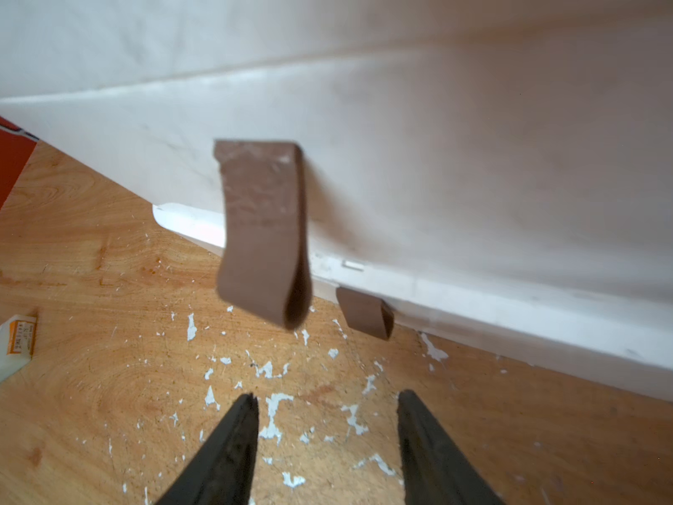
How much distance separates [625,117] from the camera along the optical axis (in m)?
0.036

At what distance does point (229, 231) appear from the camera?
0.197ft

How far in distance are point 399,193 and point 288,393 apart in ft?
0.521

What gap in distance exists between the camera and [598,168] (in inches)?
1.60

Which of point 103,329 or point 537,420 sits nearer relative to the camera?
point 537,420

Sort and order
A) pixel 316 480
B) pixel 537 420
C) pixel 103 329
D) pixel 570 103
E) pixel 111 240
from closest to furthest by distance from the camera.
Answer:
pixel 570 103 < pixel 537 420 < pixel 316 480 < pixel 103 329 < pixel 111 240

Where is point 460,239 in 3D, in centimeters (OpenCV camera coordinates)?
(2.7, -0.3, 6.2)

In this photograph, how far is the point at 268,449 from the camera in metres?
0.170

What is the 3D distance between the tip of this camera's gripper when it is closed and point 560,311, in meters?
0.074

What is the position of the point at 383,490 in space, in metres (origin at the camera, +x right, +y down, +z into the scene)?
(0.023, 0.111, 0.144)

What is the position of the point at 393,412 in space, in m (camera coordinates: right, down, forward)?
(0.030, 0.080, 0.154)

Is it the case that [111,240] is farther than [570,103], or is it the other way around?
[111,240]

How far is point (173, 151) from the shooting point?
3.06 inches

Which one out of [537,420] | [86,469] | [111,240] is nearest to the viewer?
[537,420]

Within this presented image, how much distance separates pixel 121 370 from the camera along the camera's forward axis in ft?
0.771

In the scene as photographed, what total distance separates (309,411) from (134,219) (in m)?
0.279

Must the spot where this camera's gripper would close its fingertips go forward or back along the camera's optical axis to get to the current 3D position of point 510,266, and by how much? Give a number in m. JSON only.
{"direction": "back", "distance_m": 0.029}

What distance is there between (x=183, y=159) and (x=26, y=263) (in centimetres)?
46.0

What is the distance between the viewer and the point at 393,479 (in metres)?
0.144

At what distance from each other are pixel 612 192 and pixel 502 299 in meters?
0.047

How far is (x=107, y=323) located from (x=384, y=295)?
0.288 m

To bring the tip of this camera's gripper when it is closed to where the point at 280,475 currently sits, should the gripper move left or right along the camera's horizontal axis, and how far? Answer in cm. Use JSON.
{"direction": "left", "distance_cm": 2.9}

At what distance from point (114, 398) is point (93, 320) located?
0.088 meters

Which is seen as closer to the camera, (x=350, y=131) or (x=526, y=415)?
(x=350, y=131)

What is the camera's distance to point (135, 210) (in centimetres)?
31.2

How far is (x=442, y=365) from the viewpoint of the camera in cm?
15.4

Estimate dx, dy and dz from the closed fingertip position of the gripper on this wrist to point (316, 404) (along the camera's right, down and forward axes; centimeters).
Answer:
(-0.9, 3.5, 7.3)
